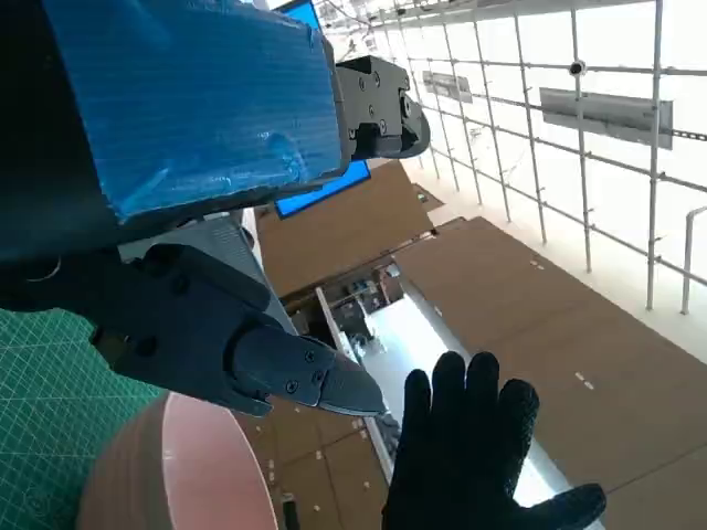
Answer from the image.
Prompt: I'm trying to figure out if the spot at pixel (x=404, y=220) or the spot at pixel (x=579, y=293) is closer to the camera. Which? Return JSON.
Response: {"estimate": "spot at pixel (x=579, y=293)"}

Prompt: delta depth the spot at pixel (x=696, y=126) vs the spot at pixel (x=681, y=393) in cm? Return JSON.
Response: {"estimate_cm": 31}

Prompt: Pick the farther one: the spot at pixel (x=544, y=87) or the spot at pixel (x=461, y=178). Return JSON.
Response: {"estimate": "spot at pixel (x=461, y=178)"}

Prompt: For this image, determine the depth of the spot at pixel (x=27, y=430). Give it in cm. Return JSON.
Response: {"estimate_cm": 29}

